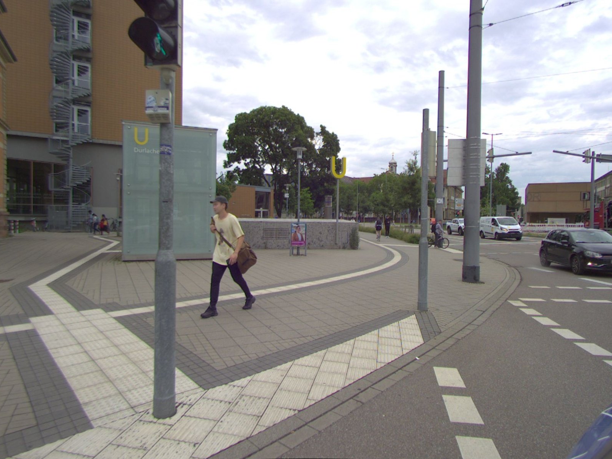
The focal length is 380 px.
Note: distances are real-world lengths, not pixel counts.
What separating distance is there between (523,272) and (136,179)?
41.2ft

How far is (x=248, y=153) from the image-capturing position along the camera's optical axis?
7041cm

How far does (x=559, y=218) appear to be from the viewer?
203 ft

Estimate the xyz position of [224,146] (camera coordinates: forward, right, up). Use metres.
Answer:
(67.95, -14.63, 14.34)

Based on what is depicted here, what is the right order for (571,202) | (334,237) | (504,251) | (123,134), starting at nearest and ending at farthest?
(123,134) → (334,237) → (504,251) → (571,202)

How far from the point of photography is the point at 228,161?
212ft

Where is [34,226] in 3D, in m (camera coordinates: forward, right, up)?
(30.16, -21.46, 0.21)

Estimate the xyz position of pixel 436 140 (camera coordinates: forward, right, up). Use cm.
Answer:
(688, 238, 155)

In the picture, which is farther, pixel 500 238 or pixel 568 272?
pixel 500 238

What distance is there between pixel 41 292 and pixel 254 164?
6733cm

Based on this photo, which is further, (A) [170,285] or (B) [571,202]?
(B) [571,202]

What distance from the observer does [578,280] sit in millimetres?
10357

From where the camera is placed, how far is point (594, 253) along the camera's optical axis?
11742 mm

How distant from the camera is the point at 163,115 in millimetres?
2860

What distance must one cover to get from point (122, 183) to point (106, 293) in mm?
5733

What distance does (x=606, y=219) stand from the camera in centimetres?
3648

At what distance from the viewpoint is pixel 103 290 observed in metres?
7.15

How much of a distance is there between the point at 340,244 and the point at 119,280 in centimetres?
1203

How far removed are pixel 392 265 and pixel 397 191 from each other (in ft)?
70.8

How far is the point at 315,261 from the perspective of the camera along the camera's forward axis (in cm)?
1262

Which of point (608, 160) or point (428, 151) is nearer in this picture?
point (428, 151)

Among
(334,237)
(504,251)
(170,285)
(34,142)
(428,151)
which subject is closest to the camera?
(428,151)

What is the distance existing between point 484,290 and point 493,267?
16.8ft
